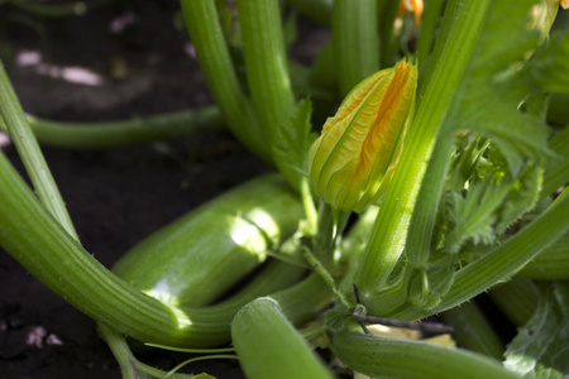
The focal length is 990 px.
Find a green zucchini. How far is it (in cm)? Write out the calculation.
Pixel: (214, 244)
Edge pixels: (133, 284), (297, 198)
Span in pixels = √((297 - 133)² + (284 - 198)²) = 185 px
True span ≈ 13.3 cm
Depth = focal length · true span / span in pixels = 990 · 13.3 / 185 = 71.2 cm
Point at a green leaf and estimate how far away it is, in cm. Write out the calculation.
Pixel: (293, 143)
Edge pixels: (288, 182), (302, 99)
Span in pixels = √((302 - 288)² + (182 - 99)²) = 84 px
True span ≈ 5.5 cm
Depth = focal length · true span / span in pixels = 990 · 5.5 / 84 = 64.8 cm
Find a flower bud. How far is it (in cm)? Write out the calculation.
Pixel: (364, 139)
Edge pixels: (330, 202), (405, 62)
Span in pixels = √((405 - 330)² + (202 - 62)²) = 159 px
True span ≈ 9.2 cm
Depth = focal length · true span / span in pixels = 990 · 9.2 / 159 = 57.3 cm
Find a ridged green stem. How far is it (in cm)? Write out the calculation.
Pixel: (429, 204)
Edge pixels: (411, 269), (446, 132)
Span in pixels = √((446 - 411)² + (269 - 132)²) = 141 px
True span ≈ 7.4 cm
Depth = focal length · true span / span in pixels = 990 · 7.4 / 141 = 52.0 cm
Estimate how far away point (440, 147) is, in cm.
50.8
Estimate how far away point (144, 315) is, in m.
0.600
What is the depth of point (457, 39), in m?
0.517
